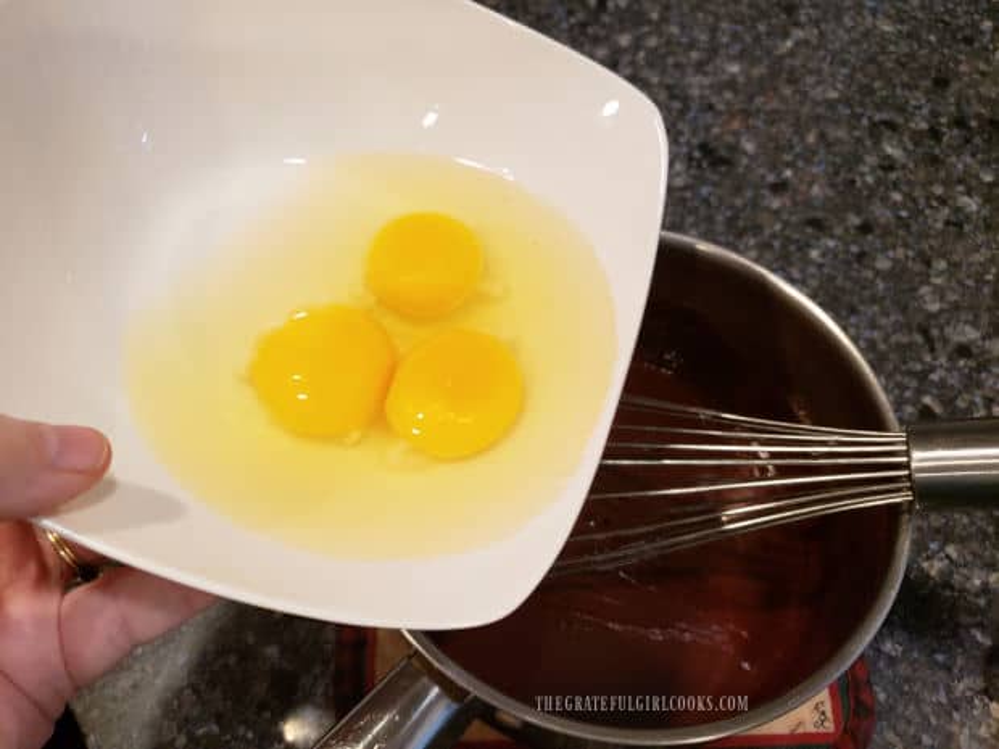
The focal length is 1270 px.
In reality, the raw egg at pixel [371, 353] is 137 mm wide.
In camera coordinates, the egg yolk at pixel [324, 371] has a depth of 350 mm.
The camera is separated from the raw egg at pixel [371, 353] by 357 mm.
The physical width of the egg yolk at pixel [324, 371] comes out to 37 mm.
